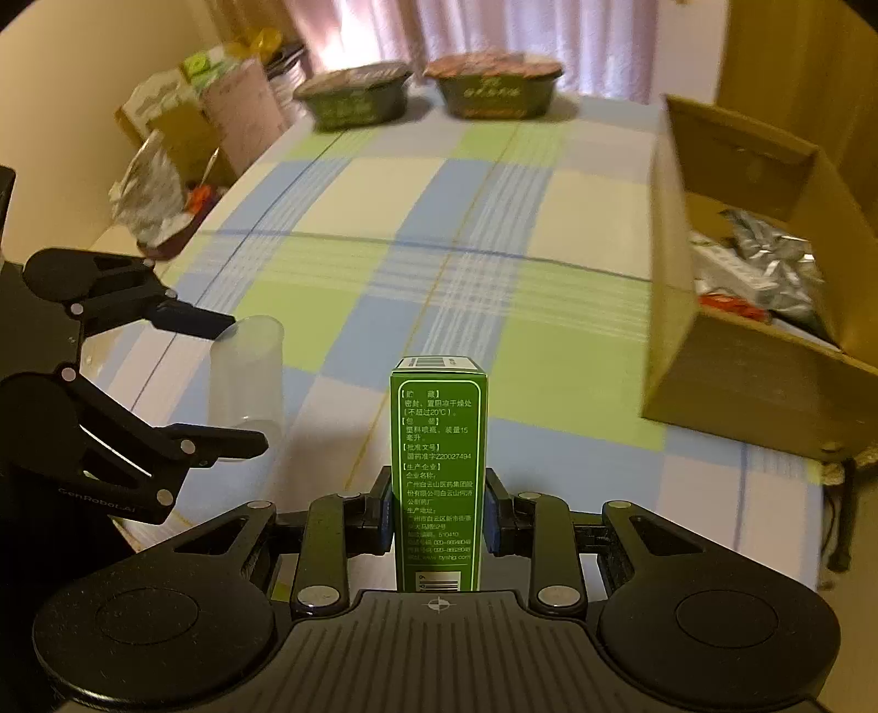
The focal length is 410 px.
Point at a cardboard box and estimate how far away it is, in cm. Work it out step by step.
Pixel: (437, 394)
Edge pixels: (392, 473), (484, 473)
Size in pixels = 484 − 392 = 92 px
True size ≈ 2.6 cm
Distance from the camera = focal length × true size ÷ size in pixels = 410 × 2.6 ÷ 92 = 11.6 cm
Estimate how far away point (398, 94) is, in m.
0.545
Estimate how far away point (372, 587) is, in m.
0.260
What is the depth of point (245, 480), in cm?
31.3
